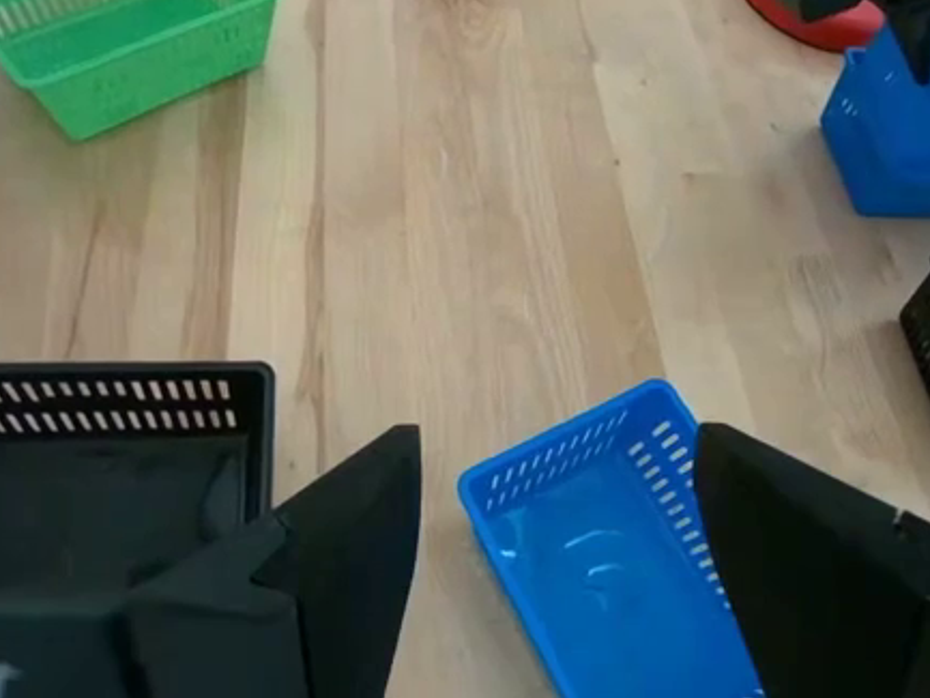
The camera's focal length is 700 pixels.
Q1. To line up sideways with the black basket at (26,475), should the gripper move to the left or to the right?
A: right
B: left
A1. B

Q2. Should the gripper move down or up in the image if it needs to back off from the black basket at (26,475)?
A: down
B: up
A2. B

